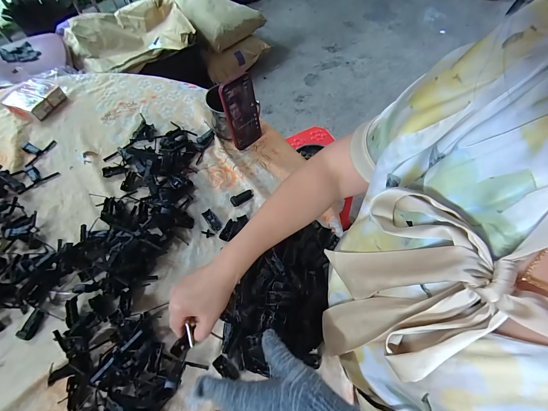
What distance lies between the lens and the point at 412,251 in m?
0.232

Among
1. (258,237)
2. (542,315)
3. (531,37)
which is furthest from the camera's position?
(258,237)

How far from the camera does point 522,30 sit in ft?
0.606

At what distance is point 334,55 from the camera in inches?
85.54

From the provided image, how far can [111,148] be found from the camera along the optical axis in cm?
64.7

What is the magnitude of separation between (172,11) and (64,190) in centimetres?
175.2

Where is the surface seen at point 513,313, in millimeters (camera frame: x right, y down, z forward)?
(143, 64, 161)

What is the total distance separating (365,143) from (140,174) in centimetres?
49.5

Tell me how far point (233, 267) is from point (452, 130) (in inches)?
10.64

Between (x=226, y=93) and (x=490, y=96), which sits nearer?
(x=490, y=96)

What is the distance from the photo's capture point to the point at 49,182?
1.969 feet

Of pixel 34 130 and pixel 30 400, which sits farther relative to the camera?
pixel 34 130

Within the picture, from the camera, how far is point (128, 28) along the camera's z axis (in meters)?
1.763

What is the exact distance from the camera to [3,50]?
1.433 metres

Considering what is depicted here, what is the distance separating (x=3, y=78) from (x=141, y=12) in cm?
88.3

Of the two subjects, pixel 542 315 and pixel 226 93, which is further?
pixel 226 93

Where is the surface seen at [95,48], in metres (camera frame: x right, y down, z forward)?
(-1.066, -0.938, 1.617)

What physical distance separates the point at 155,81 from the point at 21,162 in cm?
37.7

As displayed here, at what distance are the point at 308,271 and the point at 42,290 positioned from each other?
1.560ft

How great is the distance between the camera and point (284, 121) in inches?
70.96

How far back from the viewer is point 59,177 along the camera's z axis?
607 mm

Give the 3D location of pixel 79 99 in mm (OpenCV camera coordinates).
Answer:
(-524, -286, 728)

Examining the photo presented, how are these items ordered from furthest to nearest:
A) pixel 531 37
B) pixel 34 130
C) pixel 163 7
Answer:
pixel 163 7, pixel 34 130, pixel 531 37
